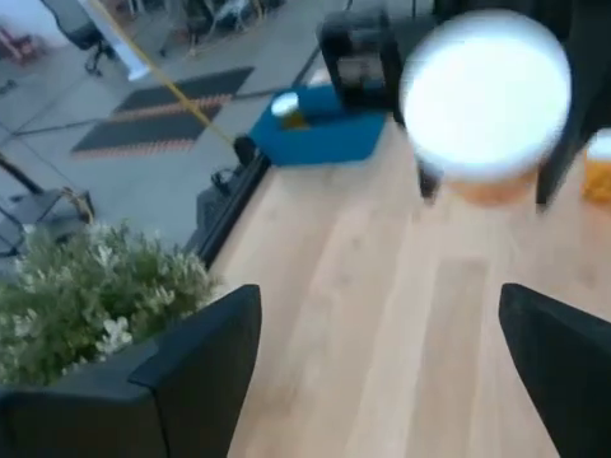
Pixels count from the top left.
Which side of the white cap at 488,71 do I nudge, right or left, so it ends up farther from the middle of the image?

Left.

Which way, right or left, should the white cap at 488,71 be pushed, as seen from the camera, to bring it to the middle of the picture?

Left.

